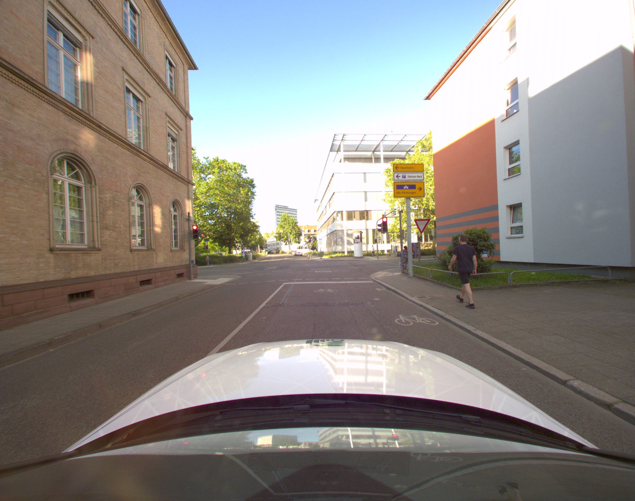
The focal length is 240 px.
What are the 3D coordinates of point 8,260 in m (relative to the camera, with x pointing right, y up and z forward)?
(-7.15, -0.25, 5.42)

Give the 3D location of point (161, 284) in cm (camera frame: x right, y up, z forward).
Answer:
(-753, -166, 1114)

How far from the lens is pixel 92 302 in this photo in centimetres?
737

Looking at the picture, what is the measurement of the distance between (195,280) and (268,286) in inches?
236

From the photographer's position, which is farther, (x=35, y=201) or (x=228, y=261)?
(x=228, y=261)

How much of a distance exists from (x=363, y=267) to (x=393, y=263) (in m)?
4.41

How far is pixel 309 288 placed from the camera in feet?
31.2

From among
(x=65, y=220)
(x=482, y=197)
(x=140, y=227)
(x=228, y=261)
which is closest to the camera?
(x=65, y=220)

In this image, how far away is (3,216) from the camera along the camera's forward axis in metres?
5.34

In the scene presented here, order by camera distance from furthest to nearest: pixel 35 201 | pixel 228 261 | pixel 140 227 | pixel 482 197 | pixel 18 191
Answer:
1. pixel 228 261
2. pixel 482 197
3. pixel 140 227
4. pixel 35 201
5. pixel 18 191

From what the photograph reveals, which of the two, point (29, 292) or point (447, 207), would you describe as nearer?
point (29, 292)

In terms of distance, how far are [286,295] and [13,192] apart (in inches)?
283

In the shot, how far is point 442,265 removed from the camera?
37.9 feet

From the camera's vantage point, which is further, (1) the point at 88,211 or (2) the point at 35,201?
(1) the point at 88,211

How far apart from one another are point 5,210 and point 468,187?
708 inches

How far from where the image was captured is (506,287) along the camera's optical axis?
7503mm

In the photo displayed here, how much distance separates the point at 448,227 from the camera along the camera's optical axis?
622 inches

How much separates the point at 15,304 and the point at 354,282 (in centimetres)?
1020

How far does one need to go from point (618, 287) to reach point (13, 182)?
15714 mm

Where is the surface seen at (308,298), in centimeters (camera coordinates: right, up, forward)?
(-43, -153, 748)

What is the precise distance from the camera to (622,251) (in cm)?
734

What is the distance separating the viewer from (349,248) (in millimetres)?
47253

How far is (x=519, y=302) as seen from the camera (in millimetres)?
5735
